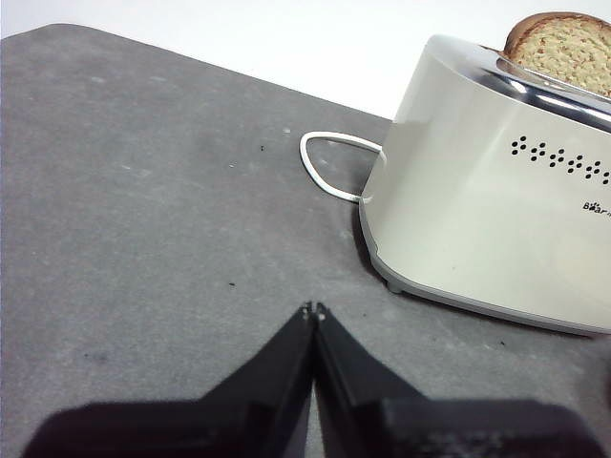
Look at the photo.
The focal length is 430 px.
| the spot at [411, 327] depth | 33 cm |
| distance camera to the spot at [422, 383] | 29 cm |
| which nearer the spot at [105, 278] vs the spot at [35, 379] | the spot at [35, 379] |
| depth reading for the spot at [416, 284] | 34 cm |
| nearest to cam (the spot at [504, 415]|the spot at [590, 405]) | the spot at [504, 415] |
